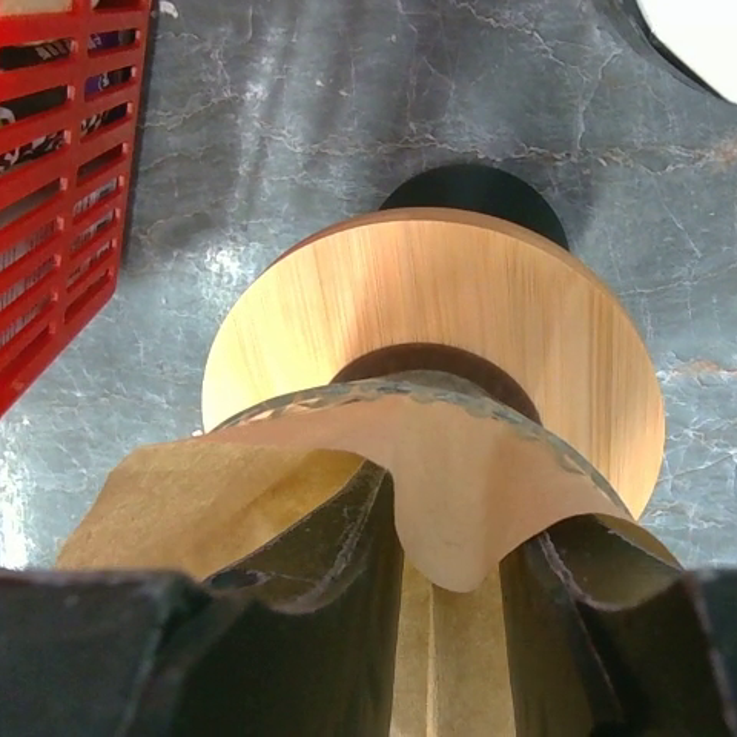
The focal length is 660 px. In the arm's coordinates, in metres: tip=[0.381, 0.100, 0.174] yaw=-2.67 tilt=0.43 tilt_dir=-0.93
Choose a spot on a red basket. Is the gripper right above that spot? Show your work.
Red basket: at (33, 290)
Going straight down, the gripper lands at: (448, 448)
Gap right in the image ≈ -0.148 m
Gap up in the image ≈ 0.008 m
Image right, in the arm's axes = (cos(yaw), sin(yaw)) = (cos(-2.67), sin(-2.67)) = (-0.891, -0.454)
Image up, in the arm's axes = (-sin(yaw), cos(yaw)) = (0.454, -0.891)
Move = gap right · image right + gap up · image up = -0.148 · (-0.891, -0.454) + 0.008 · (0.454, -0.891) = (0.135, 0.060) m
New position = tip + move = (0.381, 0.100) + (0.135, 0.060) = (0.516, 0.160) m
Distance to move = √(0.135² + 0.060²) = 0.148 m
Lined up (within 0.02 m)? 0.148 ≥ 0.02, so no
